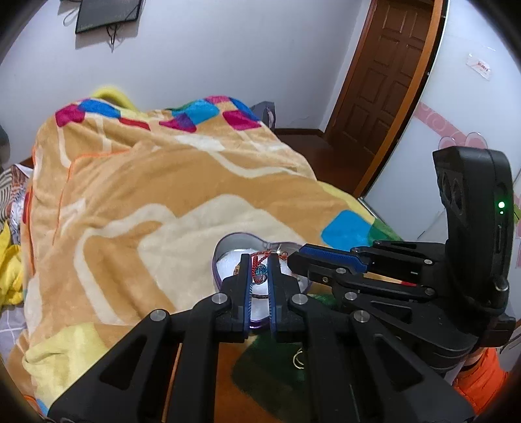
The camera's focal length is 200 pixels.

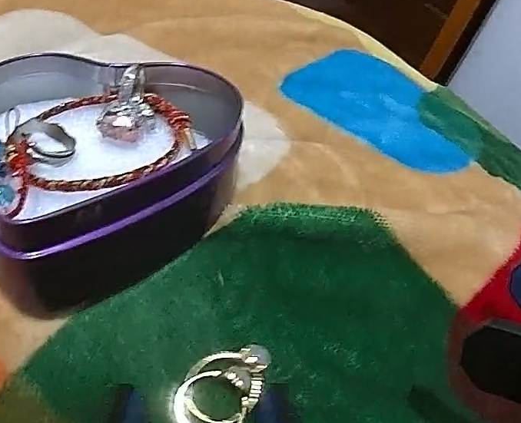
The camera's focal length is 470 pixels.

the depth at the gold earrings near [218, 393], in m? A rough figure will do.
0.12 meters or so.
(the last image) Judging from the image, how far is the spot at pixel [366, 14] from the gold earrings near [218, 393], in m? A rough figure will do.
Around 2.14 meters, point to point.
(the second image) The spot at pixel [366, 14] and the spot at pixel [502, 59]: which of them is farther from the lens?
I think the spot at pixel [366, 14].
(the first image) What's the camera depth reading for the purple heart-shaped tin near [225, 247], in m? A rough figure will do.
I'd say 0.20 meters.
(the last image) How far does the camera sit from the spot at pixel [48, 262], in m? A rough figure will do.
The spot at pixel [48, 262] sits about 0.11 meters away.
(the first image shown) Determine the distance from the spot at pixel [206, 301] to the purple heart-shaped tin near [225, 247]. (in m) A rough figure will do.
Roughly 0.12 meters in a straight line.
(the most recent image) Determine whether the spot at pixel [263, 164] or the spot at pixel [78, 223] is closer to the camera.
Going with the spot at pixel [78, 223].
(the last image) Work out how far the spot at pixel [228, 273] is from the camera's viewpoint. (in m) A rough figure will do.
I'd estimate 0.14 meters.
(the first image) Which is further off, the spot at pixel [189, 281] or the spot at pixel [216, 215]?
My answer is the spot at pixel [216, 215].
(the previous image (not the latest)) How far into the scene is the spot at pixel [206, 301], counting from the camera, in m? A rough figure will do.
About 0.08 meters from the camera.
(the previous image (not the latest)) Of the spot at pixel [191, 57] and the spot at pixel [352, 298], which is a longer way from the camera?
The more distant is the spot at pixel [191, 57].
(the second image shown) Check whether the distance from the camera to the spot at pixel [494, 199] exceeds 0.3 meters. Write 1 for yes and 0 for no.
0
